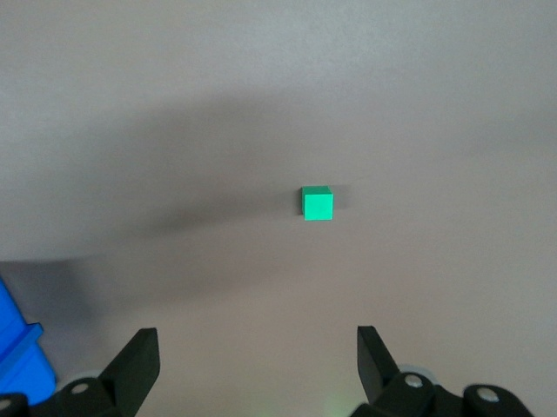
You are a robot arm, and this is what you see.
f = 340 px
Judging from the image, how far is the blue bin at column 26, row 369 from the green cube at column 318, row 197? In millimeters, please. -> Around 494 mm, point to point.
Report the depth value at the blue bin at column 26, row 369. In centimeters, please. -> 49.1 cm.
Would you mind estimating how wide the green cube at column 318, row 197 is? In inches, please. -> Looks like 1.5 in.
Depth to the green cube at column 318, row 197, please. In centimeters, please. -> It's 42.1 cm away.
